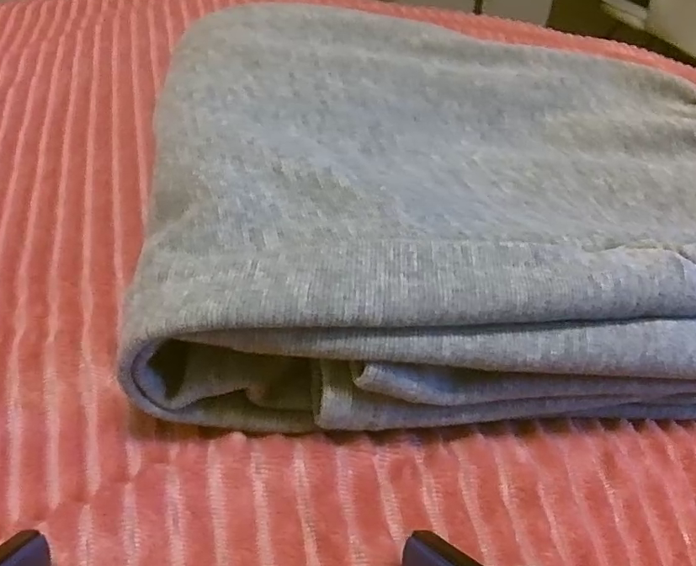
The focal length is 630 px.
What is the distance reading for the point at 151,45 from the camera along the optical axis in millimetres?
418

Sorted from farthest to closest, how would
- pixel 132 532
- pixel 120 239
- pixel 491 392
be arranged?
pixel 120 239
pixel 491 392
pixel 132 532

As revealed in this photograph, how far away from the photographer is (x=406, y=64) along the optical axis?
0.943 feet

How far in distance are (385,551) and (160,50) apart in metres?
0.37

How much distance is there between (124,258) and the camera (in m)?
0.24

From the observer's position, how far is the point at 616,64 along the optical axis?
0.33m

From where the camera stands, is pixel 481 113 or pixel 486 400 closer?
pixel 486 400

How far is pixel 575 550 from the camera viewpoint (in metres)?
0.17

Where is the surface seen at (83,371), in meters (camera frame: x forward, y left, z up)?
(0.194, 0.086, -0.028)

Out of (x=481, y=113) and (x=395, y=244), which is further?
(x=481, y=113)

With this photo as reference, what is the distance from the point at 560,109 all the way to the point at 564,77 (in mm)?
25

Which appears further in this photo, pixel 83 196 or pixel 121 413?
pixel 83 196

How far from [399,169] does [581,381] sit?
10.3 cm

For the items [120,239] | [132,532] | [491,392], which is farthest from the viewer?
[120,239]

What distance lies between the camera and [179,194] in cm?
19.7

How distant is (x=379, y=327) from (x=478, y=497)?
0.06 m

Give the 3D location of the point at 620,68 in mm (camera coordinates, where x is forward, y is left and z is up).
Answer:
(322, -158, 125)

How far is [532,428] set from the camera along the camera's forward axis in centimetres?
20.1

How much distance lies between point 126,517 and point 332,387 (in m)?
0.07

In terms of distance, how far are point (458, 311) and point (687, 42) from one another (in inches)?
61.25

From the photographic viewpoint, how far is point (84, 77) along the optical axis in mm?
368

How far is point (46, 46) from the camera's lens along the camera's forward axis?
1.325ft

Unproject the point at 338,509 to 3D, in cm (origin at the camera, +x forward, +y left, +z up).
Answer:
(16.8, 0.1, -6.2)
